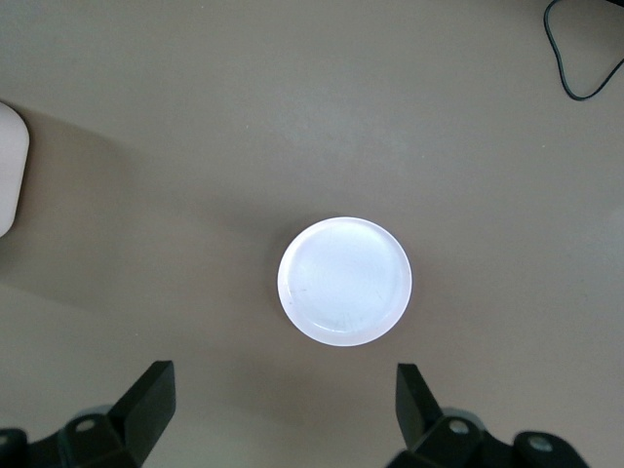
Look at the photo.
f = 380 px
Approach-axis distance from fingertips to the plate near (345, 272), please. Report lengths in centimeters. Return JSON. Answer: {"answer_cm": 36.3}
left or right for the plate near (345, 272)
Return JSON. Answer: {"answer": "right"}
